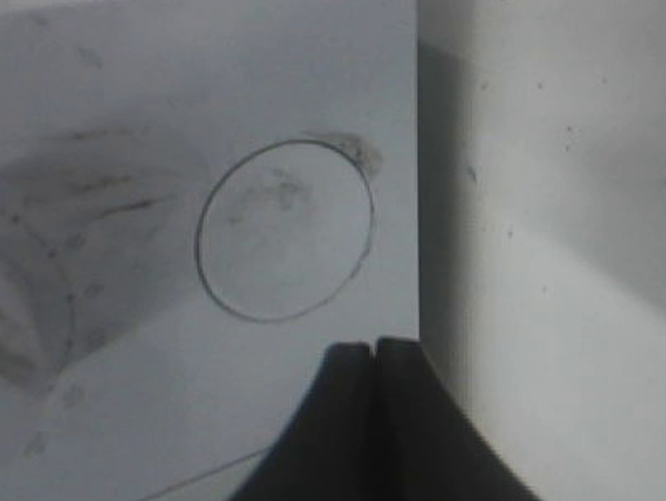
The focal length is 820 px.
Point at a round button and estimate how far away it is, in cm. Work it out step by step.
Position in the image: (285, 231)
Opposite edges: (214, 301), (355, 160)
Span in pixels = √((355 − 214)² + (301 − 160)²) = 199 px
Real span ≈ 3.6 cm
Depth = focal length × real span ÷ span in pixels = 820 × 3.6 ÷ 199 = 14.8 cm
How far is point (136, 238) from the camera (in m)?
0.14
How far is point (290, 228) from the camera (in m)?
0.15
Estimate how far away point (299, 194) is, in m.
0.15
